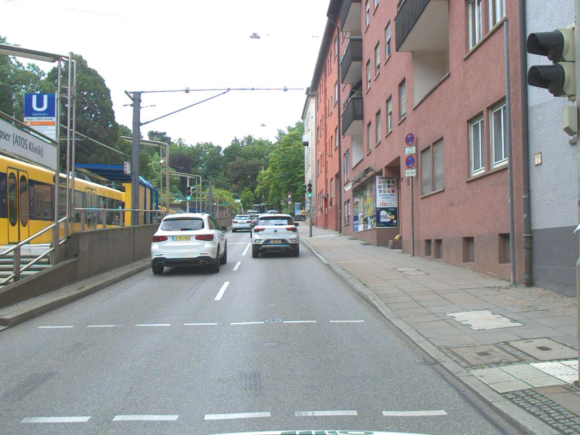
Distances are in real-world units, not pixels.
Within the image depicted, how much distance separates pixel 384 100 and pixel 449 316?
16104 mm

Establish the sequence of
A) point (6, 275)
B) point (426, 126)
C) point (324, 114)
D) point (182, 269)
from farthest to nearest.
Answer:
point (324, 114), point (426, 126), point (182, 269), point (6, 275)

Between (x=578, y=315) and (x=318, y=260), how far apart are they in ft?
40.8

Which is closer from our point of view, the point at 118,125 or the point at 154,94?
the point at 154,94

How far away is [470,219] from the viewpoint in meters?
13.6

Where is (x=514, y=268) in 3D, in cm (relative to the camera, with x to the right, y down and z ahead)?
(419, 90, 1086)

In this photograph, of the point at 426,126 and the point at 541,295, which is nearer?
the point at 541,295

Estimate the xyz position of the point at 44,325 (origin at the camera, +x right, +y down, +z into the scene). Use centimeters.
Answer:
(-369, 155, 884)

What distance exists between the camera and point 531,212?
34.0 feet

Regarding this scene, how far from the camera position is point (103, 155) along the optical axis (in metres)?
74.7

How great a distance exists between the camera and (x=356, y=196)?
104 feet

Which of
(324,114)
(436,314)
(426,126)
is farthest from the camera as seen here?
(324,114)

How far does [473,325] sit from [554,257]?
2643 millimetres

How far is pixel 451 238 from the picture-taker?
14.9 metres

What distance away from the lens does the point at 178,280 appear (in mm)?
15056

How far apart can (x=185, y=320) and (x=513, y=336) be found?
190 inches

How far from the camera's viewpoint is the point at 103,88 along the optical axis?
243 feet

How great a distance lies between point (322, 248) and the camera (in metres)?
24.7

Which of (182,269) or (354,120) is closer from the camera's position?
(182,269)

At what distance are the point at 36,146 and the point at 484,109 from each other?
922 centimetres

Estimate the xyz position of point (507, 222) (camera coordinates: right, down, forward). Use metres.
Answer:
(4.26, 0.09, 11.42)

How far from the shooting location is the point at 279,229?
2084cm

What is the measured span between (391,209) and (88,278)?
14421 mm
